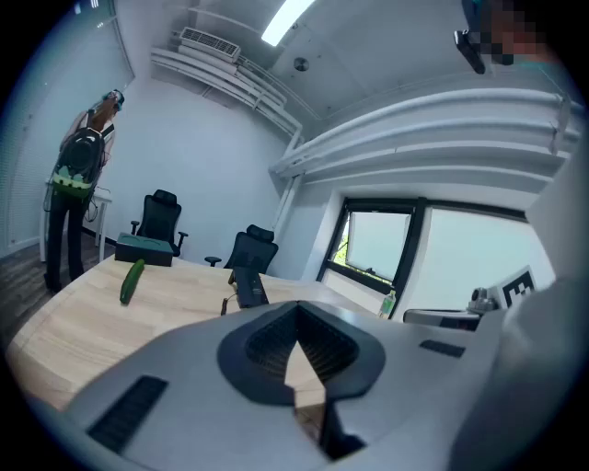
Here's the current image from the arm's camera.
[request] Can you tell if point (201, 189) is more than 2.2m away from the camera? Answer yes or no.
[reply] no
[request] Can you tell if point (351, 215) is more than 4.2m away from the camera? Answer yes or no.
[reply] no
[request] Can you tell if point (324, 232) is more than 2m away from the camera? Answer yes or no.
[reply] no
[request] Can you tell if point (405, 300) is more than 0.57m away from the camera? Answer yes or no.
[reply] yes
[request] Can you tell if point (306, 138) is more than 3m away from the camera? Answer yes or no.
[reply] no
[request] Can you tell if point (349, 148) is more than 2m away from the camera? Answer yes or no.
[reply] no
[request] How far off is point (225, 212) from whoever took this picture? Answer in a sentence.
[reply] I'd estimate 1.88m.
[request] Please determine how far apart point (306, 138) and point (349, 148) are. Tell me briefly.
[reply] Somewhere around 1.42m.
